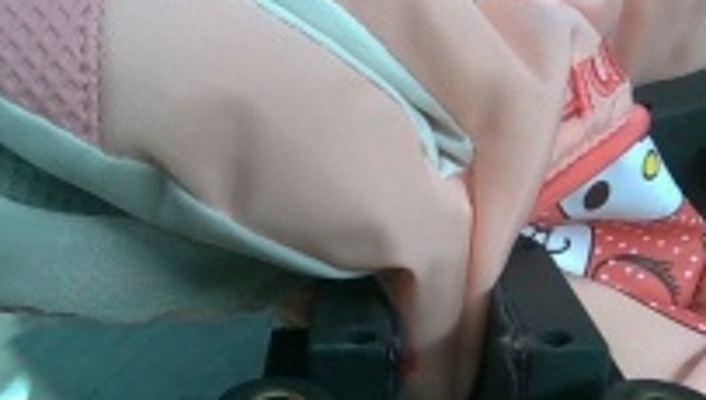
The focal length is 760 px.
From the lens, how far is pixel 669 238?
10.4 cm

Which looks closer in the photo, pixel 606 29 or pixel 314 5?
pixel 314 5

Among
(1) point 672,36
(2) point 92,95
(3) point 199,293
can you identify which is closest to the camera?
(2) point 92,95

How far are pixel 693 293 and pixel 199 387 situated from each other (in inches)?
8.40

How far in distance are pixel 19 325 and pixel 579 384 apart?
10.04 inches

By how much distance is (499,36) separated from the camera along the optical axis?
8.3cm

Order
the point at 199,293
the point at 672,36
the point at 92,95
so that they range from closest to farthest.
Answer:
the point at 92,95 < the point at 199,293 < the point at 672,36

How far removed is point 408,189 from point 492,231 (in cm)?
1.4

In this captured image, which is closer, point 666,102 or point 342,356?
point 342,356

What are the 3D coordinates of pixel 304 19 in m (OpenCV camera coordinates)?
(-0.005, -0.017, 0.075)

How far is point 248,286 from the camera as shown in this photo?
89 millimetres

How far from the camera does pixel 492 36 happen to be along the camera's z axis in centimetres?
8.1

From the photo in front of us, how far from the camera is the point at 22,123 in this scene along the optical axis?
67mm

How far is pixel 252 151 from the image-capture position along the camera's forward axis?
7.0 centimetres

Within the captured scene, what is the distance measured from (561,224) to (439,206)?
0.030 metres

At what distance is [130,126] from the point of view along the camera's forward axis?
0.218 ft

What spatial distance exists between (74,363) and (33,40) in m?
0.235

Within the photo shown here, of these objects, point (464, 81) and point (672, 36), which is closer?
point (464, 81)

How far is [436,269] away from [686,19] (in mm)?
58

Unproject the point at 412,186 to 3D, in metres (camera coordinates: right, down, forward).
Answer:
(0.006, -0.001, 0.076)

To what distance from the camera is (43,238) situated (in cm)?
7.7

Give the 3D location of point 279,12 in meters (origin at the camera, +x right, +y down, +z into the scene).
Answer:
(-0.007, -0.017, 0.072)

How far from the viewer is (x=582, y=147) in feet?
0.324
